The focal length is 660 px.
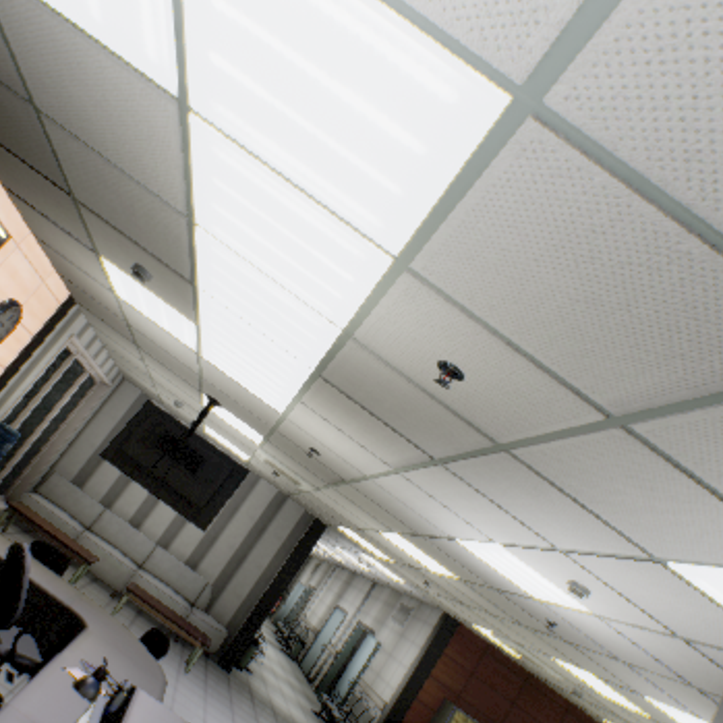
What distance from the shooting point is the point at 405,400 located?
3.80m

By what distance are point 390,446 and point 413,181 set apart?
9.99 feet

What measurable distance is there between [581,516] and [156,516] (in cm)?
1029

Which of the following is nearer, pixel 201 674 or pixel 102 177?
pixel 102 177

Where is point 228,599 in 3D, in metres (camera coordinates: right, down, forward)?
(-2.57, 4.57, 12.30)

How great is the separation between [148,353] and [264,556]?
19.7 ft

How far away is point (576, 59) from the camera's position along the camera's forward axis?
4.60 ft

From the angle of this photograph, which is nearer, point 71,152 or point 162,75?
point 162,75

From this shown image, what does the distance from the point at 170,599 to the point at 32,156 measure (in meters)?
9.20

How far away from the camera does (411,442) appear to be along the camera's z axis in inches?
176

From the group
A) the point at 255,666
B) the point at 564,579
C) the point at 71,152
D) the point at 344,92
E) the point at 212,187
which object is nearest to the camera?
the point at 344,92

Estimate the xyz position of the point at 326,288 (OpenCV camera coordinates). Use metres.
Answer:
(-0.18, -0.33, 3.11)

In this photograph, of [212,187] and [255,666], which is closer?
[212,187]

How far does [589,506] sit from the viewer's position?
3488 millimetres

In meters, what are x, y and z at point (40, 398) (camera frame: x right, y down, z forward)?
(-4.88, 0.58, 9.61)

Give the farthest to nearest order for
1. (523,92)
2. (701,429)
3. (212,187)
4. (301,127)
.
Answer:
(212,187) > (701,429) > (301,127) > (523,92)

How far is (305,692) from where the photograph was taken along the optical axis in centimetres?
1597

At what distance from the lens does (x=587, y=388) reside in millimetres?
2486

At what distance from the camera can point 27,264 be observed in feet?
21.3

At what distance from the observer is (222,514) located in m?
12.6

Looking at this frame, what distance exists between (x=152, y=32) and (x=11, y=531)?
10.6m

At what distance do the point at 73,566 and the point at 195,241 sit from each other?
32.2 ft

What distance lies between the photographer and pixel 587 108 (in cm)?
149
